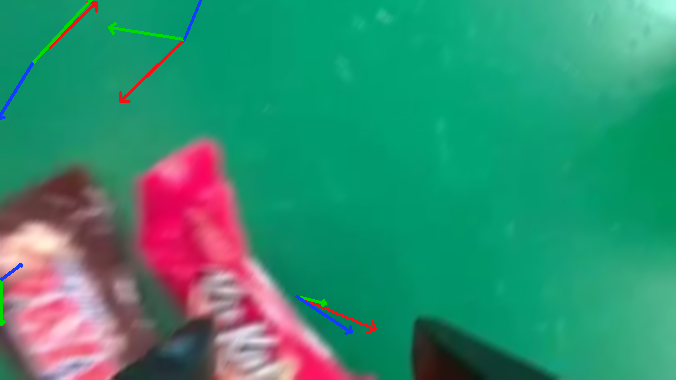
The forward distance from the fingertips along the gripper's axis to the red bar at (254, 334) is 1.7 cm.
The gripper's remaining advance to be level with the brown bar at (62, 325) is 1.3 cm.
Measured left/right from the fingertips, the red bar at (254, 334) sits 1.6 cm left.
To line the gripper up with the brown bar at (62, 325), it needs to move 5.9 cm left.
